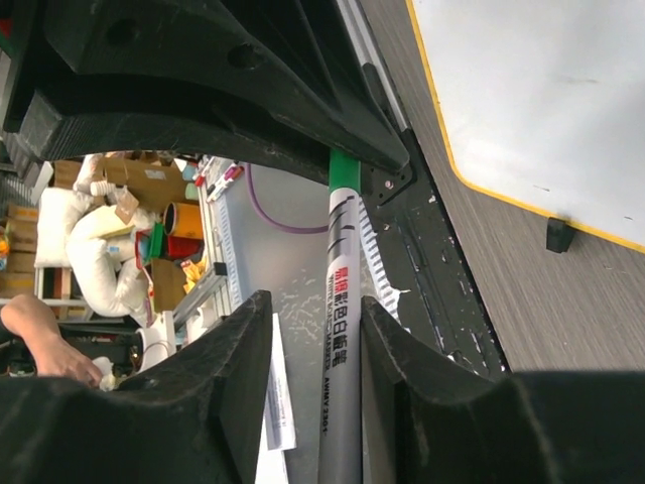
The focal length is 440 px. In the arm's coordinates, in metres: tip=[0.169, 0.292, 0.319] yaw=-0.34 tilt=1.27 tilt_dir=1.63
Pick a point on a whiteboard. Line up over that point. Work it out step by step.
Whiteboard: pixel (593, 91)
Going straight down, the gripper lands at: (619, 319)
Offset right in the image ≈ 0.038 m, ignoring height (the point only appears left of the landing spot because of the viewpoint)
Offset up in the image ≈ 0.134 m
Image right, in the arm's axes = (cos(yaw), sin(yaw)) = (cos(-0.34), sin(-0.34)) = (0.943, -0.333)
Image up, in the arm's axes = (-sin(yaw), cos(yaw)) = (0.333, 0.943)
Move = offset right × image right + offset up × image up = 0.038 × (0.943, -0.333) + 0.134 × (0.333, 0.943) = (0.080, 0.114) m
Target = tip + move = (0.169, 0.292) + (0.080, 0.114) = (0.249, 0.406) m
Length of the move = √(0.080² + 0.114²) = 0.139 m
Lined up before the move (within 0.02 m)? 0.139 ≥ 0.02, so no
